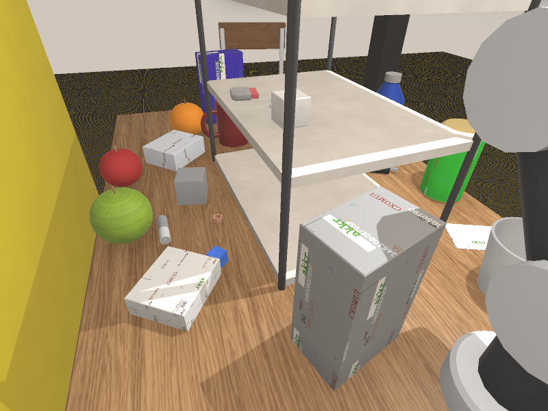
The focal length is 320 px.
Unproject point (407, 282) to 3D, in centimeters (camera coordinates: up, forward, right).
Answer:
(-6.2, 25.9, 10.8)

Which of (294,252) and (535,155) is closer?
(535,155)

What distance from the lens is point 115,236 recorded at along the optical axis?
0.404 m

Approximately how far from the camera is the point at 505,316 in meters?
0.216

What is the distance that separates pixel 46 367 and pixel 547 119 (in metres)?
0.637

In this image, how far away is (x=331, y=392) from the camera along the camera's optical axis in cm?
28.8

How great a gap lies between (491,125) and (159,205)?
447mm

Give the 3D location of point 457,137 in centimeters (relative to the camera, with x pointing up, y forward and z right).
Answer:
(7.9, 37.3, 21.3)

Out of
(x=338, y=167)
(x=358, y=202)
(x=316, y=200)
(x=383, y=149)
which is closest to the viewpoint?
(x=358, y=202)

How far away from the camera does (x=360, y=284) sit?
0.204m

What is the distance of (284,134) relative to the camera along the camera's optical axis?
0.265m

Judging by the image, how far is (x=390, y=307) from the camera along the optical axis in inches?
10.45

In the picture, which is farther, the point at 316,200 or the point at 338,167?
the point at 316,200

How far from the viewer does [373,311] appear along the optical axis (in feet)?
0.796

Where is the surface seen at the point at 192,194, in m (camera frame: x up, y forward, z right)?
(0.018, 0.502, -0.128)

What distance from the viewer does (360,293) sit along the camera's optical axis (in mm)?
208

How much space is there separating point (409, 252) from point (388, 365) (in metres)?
0.147

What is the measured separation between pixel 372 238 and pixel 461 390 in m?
0.155

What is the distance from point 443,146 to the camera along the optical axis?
0.352 meters

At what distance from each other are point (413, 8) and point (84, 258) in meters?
0.762

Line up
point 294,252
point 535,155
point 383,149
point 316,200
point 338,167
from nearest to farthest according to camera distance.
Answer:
point 535,155 < point 338,167 < point 383,149 < point 294,252 < point 316,200

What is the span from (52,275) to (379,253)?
56.5cm
